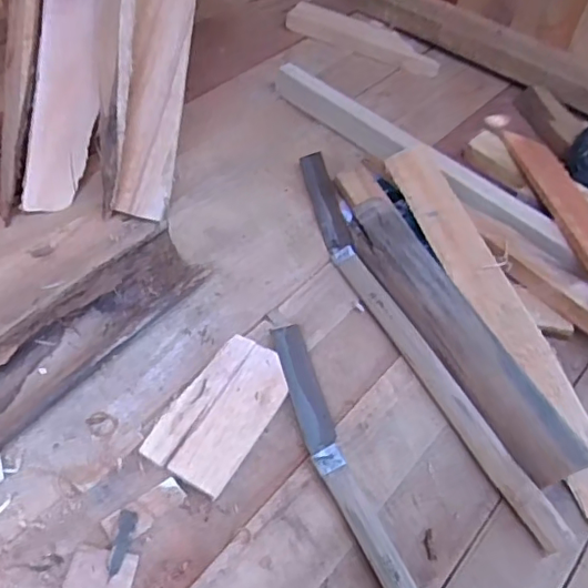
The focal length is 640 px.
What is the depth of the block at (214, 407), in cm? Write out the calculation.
Edges: (266, 348), (175, 477)
True size ≈ 17.2 cm
Apparent size = √((266 - 175)² + (477 - 348)²) = 158 px
Distance = focal length × true size / apparent size = 640 × 17.2 / 158 = 69.7 cm
